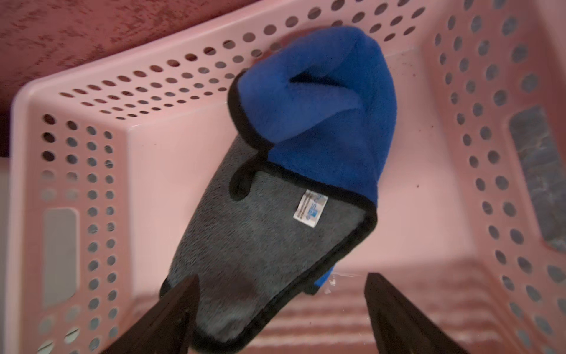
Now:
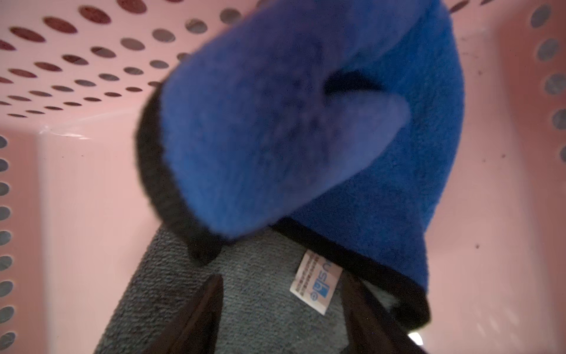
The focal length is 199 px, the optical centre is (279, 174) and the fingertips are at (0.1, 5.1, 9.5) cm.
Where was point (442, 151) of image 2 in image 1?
[383, 121]
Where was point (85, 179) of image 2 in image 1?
[155, 159]
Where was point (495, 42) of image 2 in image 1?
[421, 55]
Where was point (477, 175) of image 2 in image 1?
[415, 140]
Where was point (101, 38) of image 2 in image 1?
[172, 73]
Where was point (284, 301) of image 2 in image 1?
[290, 227]
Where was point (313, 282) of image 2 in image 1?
[308, 210]
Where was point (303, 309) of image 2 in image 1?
[302, 230]
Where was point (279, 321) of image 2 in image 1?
[287, 240]
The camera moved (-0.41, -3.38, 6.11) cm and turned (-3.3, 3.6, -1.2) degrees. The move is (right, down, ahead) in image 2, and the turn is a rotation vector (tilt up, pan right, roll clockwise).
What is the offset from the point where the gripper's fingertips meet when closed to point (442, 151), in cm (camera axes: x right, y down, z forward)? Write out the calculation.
Same point in image 1: (383, 121)
Lens distortion: small
Corrected for the turn = (383, 121) rotated by (3.3, -3.6, 1.2) degrees = (370, 112)
Shift in x = 370 - 442 = -72 px
Pixels from centre = 370 - 279 = 91 px
Depth = (focal length × move right - pixels from centre × move ahead) / shift = (199 × (-0.41) - 91 × 6.11) / (-72) = (-81.59 - 556.01) / (-72) = -637.6 / (-72) = 8.9 cm
Right of the camera = (x - centre x) × depth / focal length = (442 - 279) × 8.9 / 199 = 7.3 cm
Down from the camera = (y - centre y) × depth / focal length = (151 - 174) × 8.9 / 199 = -1.0 cm
Offset = (right, down, depth) - fingertips = (7.3, -1.0, 8.9) - (0.1, 5.1, 9.5) = (7.2, -6.1, -0.6) cm
Between the fingers? no
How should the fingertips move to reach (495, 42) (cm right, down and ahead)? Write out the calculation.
Same point in image 1: (421, 55)
Lens distortion: small
Corrected for the turn = (421, 55) rotated by (3.3, -3.6, 1.2) degrees = (410, 47)
Shift in x = 410 - 495 = -85 px
Pixels from centre = 410 - 279 = 131 px
Depth = (focal length × move right - pixels from centre × move ahead) / shift = (199 × (-0.41) - 131 × 6.11) / (-85) = (-81.59 - 800.41) / (-85) = -882 / (-85) = 10.4 cm
Right of the camera ≈ 11.4 cm
Down from the camera ≈ -6.4 cm
Offset = (right, down, depth) - fingertips = (11.4, -6.4, 10.4) - (0.1, 5.1, 9.5) = (11.3, -11.5, 0.9) cm
Between the fingers? no
